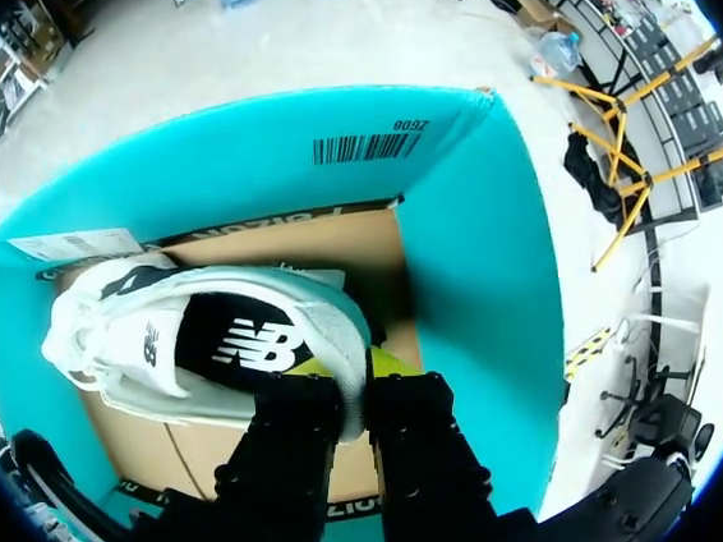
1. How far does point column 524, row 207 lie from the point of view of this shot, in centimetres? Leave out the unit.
7.7
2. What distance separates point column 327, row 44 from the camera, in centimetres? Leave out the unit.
102.6
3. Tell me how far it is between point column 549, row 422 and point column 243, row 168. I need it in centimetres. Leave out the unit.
15.7
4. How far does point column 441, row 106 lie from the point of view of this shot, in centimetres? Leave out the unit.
7.5
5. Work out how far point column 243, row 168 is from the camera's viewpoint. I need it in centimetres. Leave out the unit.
9.6
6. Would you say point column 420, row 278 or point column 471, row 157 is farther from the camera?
point column 420, row 278
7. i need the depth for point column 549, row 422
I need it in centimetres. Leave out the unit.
7.2
